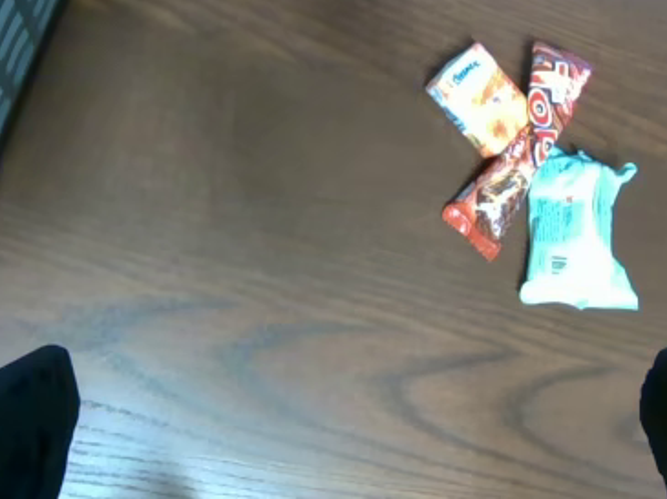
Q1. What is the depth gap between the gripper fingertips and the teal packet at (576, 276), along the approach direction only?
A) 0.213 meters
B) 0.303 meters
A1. B) 0.303 meters

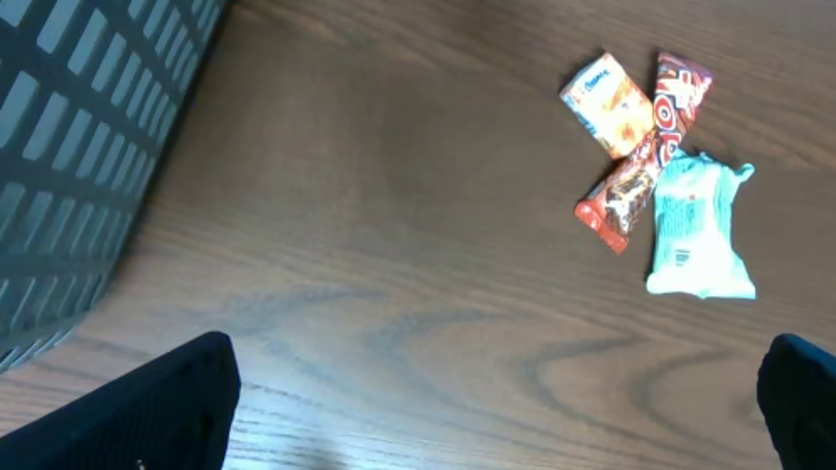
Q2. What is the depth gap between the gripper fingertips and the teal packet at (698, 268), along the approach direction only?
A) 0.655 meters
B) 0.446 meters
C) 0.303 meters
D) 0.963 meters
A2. C) 0.303 meters

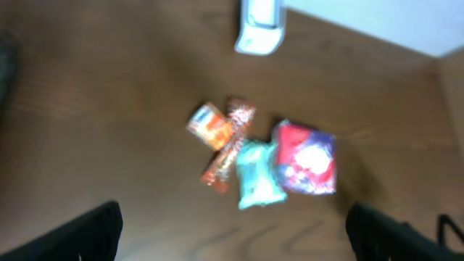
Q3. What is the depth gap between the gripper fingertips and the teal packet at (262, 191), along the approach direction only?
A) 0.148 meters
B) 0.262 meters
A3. B) 0.262 meters

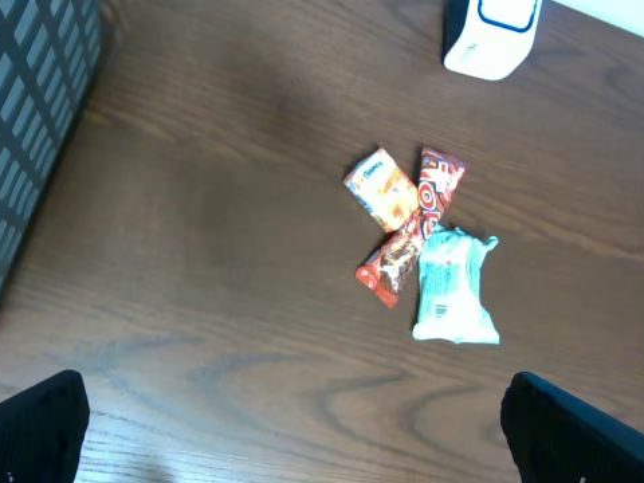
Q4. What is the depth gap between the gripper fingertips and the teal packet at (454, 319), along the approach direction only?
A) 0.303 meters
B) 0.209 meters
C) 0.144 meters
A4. A) 0.303 meters

